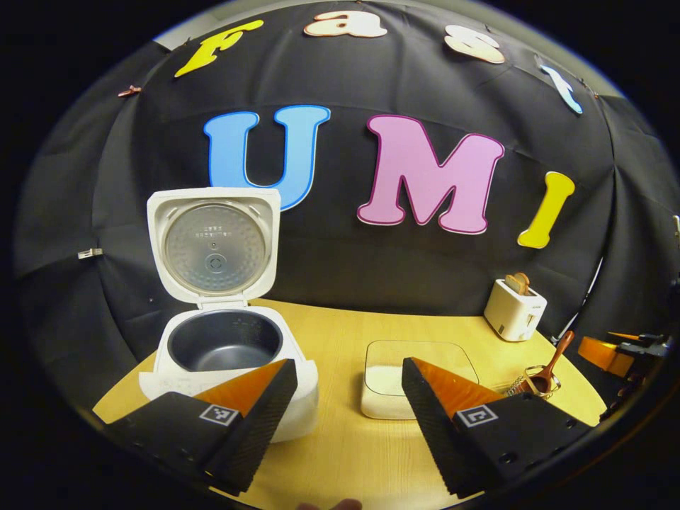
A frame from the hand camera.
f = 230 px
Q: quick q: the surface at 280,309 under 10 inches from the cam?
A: No
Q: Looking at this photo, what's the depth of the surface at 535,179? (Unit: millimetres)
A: Estimated at 426 millimetres.
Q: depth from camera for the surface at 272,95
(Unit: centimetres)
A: It's 41.1 centimetres away.
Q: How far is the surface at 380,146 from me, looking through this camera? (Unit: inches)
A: 18.0 inches or so.
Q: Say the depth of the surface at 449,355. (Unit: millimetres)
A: The depth is 382 millimetres.
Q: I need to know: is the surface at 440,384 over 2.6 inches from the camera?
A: Yes
